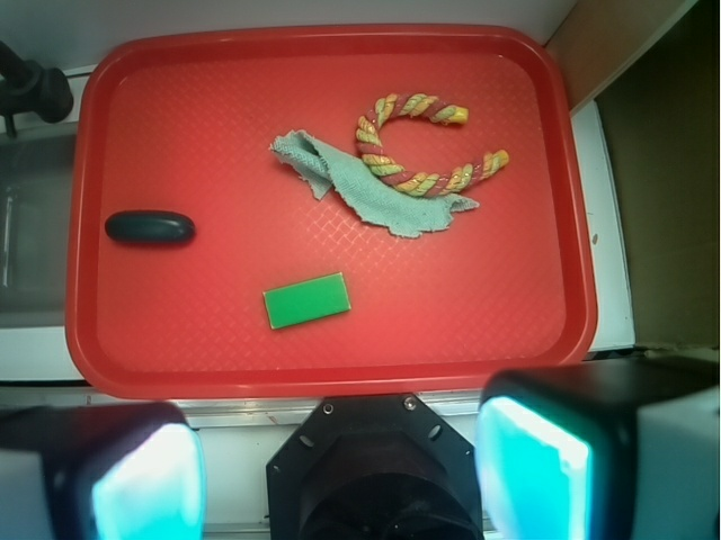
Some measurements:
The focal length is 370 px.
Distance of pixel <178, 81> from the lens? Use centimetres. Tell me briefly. Depth: 30.4 centimetres.
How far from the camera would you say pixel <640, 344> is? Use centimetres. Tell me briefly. Close to 28.8 centimetres.
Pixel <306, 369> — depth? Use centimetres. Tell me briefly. Roughly 28.2 centimetres.
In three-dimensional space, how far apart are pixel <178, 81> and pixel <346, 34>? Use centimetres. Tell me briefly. About 14.6 centimetres, straight-line.
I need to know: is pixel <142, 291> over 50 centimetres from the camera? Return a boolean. false
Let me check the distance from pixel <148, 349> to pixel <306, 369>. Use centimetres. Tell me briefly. Best guess: 12.5 centimetres.
